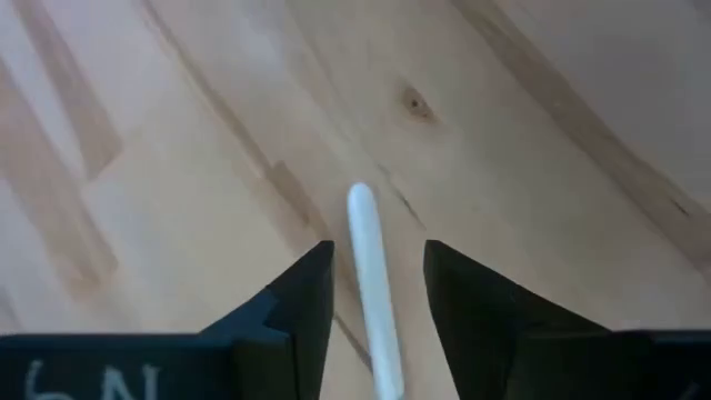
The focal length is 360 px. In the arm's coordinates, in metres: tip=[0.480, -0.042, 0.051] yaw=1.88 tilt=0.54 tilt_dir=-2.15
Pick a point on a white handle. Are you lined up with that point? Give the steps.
White handle: pixel (369, 256)
Spot straight below the gripper: (420, 247)
Error right in the picture ≈ -0.020 m
Error up in the picture ≈ -0.003 m
Picture right, in the arm's axes = (cos(yaw), sin(yaw)) = (cos(1.88), sin(1.88)) = (-0.304, 0.953)
Picture up, in the arm's axes = (-sin(yaw), cos(yaw)) = (-0.953, -0.304)
Move = error right × picture right + error up × picture up = -0.020 × (-0.304, 0.953) + (-0.003) × (-0.953, -0.304) = (0.009, -0.018) m
Goal = tip + move = (0.480, -0.042) + (0.009, -0.018) = (0.489, -0.060) m
Length of the move = √(0.009² + (-0.018)²) = 0.02012 m
Lined up (within 0.02 m)? 0.02012 ≥ 0.02, so no
